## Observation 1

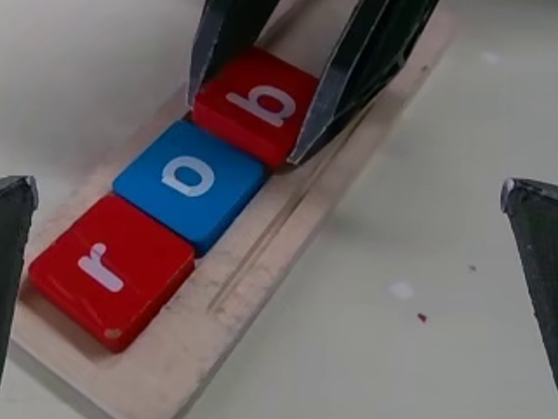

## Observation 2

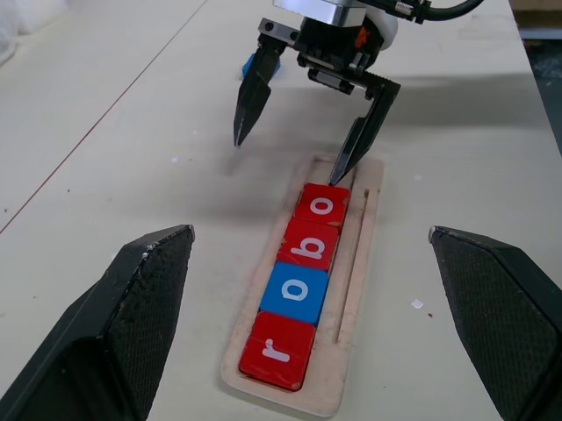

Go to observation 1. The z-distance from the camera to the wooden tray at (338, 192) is 19 cm.
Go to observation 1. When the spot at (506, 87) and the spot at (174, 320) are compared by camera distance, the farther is the spot at (506, 87).
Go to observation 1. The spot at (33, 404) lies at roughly 15 cm from the camera.
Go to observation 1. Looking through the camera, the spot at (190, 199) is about 17 cm away.
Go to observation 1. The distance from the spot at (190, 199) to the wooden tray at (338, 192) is 4 cm.
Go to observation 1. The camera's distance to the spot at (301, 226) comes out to 18 cm.
